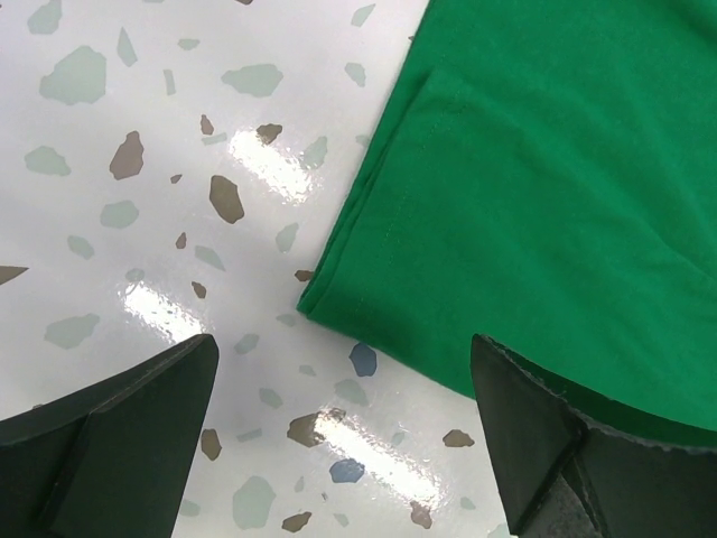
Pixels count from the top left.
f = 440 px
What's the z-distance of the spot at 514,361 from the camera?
approximately 113 mm
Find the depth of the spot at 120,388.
approximately 95 mm
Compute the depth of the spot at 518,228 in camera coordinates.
approximately 203 mm
